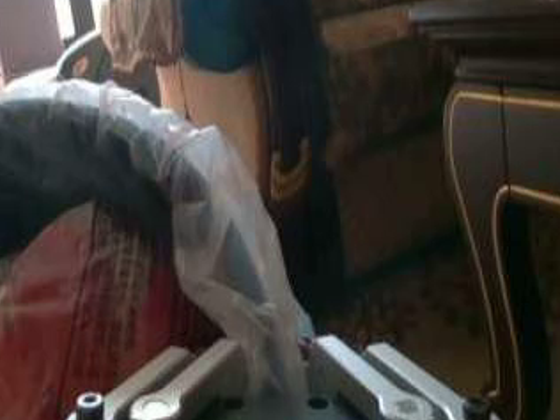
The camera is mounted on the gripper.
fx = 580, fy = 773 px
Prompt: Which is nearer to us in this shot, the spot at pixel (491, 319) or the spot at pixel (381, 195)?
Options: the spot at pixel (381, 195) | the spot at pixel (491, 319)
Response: the spot at pixel (491, 319)

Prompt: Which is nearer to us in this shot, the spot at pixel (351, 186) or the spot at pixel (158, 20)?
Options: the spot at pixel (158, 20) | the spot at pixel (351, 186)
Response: the spot at pixel (158, 20)

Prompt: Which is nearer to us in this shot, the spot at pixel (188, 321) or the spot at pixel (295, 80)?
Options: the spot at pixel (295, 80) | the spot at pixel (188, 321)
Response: the spot at pixel (188, 321)

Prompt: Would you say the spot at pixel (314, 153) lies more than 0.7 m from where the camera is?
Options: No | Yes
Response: Yes

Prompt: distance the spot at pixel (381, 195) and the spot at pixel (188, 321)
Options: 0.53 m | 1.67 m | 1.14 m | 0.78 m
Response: 1.14 m

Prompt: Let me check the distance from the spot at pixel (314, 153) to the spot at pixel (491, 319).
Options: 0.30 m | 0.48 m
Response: 0.48 m

